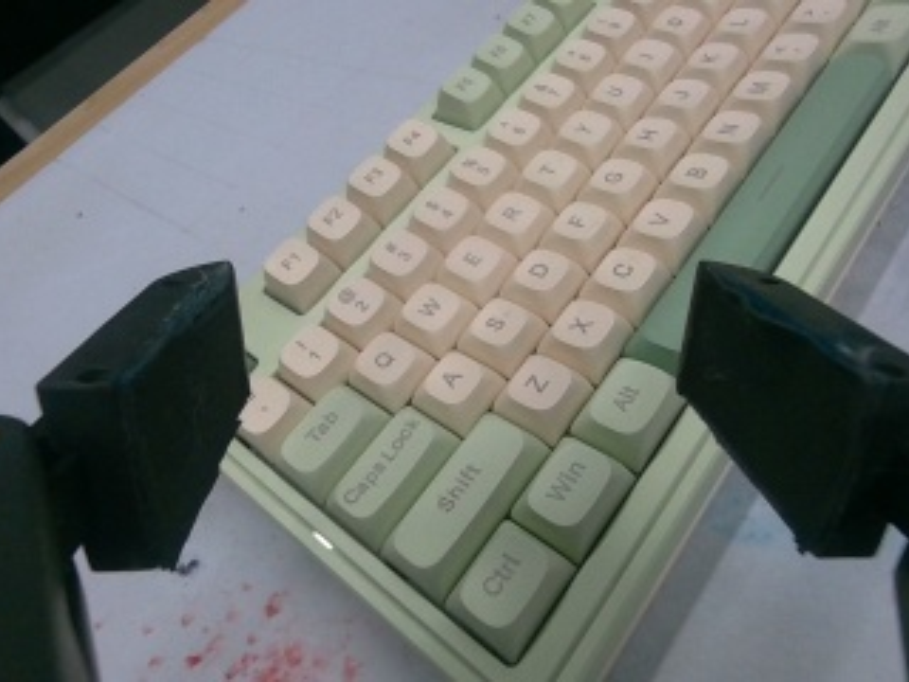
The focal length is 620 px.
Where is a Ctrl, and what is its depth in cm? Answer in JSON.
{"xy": [512, 583], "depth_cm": 12.1}
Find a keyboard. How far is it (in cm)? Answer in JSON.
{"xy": [475, 450], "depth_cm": 13.9}
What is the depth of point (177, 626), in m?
0.168
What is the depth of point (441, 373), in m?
0.152
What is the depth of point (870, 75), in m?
0.167
